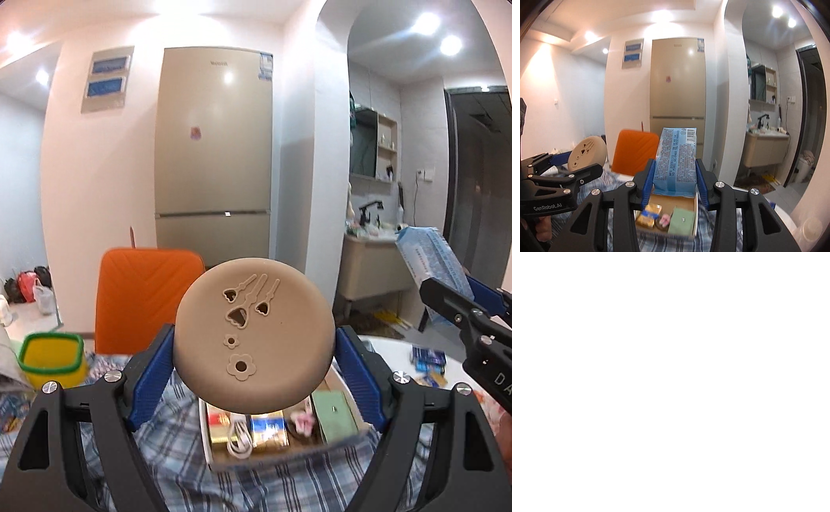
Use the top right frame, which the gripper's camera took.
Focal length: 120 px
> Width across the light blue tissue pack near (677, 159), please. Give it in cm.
Probably around 3.8 cm.
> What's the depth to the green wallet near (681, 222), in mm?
It's about 260 mm away.
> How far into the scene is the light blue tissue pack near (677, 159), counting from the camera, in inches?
Approximately 4.3 in.
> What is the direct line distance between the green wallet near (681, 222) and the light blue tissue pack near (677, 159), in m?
Straight line: 0.273 m.
